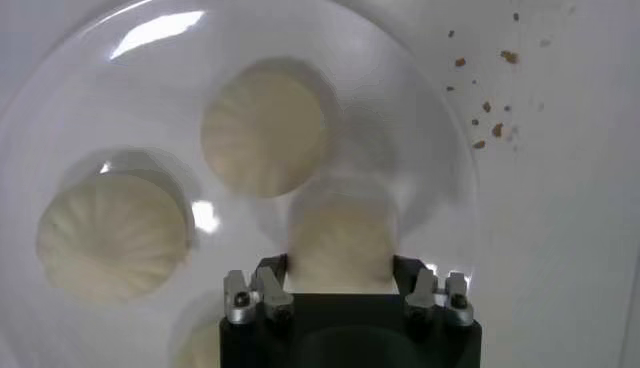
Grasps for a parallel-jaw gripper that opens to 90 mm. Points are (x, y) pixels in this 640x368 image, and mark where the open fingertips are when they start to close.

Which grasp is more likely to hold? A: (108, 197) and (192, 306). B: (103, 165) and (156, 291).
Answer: B

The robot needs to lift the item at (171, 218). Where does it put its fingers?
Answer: [[82, 174], [165, 289]]

